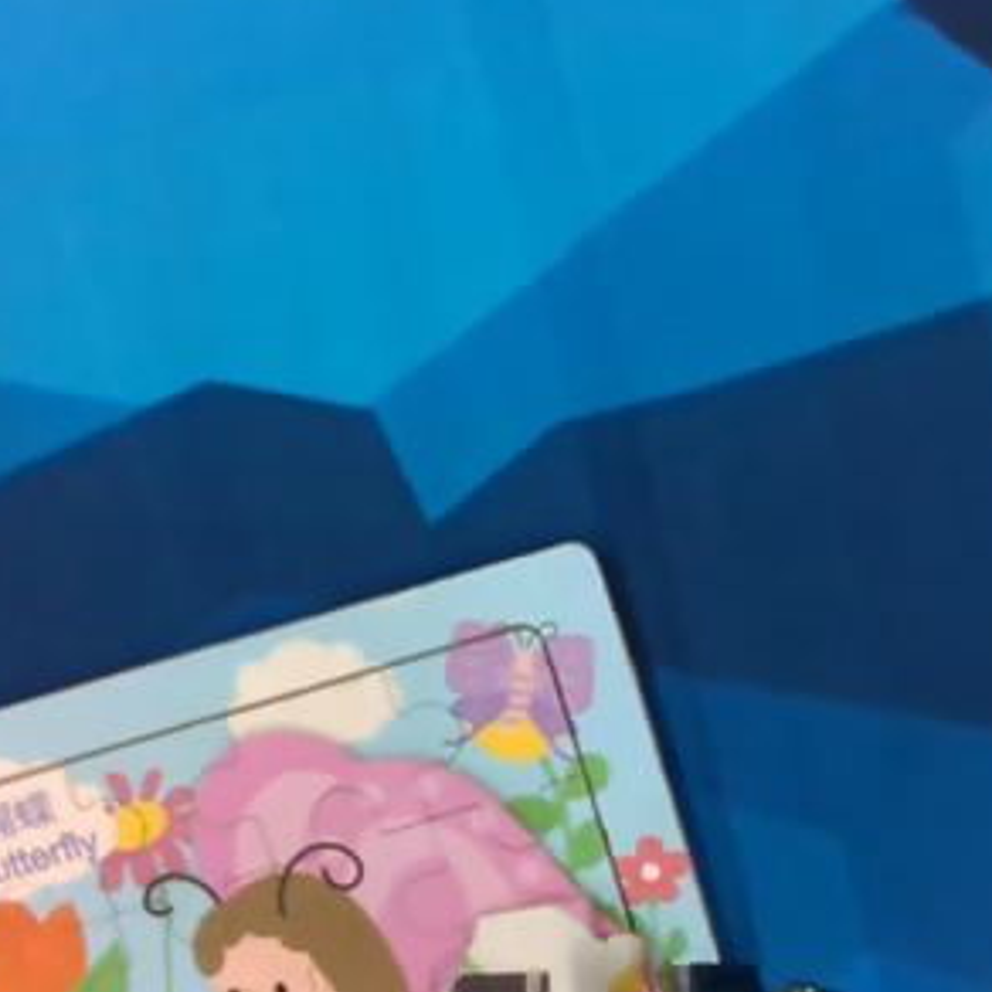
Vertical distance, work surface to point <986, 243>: 0 mm
